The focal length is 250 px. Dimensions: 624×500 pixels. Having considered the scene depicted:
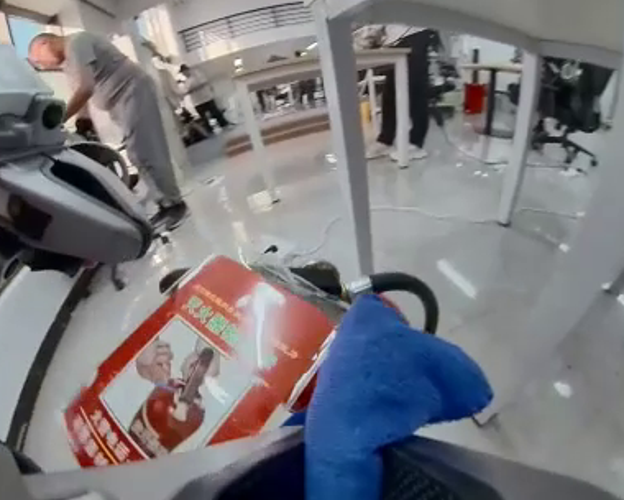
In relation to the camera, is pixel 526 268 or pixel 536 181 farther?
pixel 536 181

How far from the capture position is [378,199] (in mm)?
1324

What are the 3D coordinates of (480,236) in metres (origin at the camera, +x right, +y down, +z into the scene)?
(0.682, -0.085, 0.894)

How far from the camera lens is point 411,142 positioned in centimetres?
170.1

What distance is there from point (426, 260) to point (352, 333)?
0.838 m

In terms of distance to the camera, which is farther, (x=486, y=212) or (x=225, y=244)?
(x=225, y=244)

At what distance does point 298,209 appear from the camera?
1.436 meters

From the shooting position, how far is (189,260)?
1253mm

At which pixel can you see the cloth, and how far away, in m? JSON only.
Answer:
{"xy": [386, 382], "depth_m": 0.074}

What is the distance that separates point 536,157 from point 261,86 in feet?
7.251

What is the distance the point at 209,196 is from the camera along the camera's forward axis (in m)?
2.115

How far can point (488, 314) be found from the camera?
23.07 inches

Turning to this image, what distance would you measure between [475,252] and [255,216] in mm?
1177

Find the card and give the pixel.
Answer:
[186, 365]

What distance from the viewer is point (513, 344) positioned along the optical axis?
489 millimetres

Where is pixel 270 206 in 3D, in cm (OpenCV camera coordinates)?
(-26.0, -27.3, 157.7)

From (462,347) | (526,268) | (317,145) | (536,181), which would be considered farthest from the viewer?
(317,145)

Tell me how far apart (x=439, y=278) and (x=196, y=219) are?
161.0 cm

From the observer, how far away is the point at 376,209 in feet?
4.028
